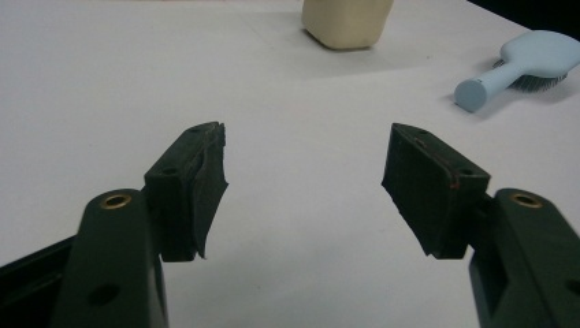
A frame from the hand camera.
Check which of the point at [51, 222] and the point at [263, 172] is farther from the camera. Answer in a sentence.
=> Of the two, the point at [51, 222] and the point at [263, 172], the farther is the point at [263, 172].
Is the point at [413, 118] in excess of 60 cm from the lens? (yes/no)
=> no
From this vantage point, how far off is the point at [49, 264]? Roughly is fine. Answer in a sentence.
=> The point at [49, 264] lies at roughly 6 cm from the camera.
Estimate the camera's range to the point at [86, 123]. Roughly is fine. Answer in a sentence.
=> The point at [86, 123] sits 20 cm from the camera.
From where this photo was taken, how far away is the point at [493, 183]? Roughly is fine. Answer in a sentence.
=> The point at [493, 183] has a depth from the camera of 22 cm.
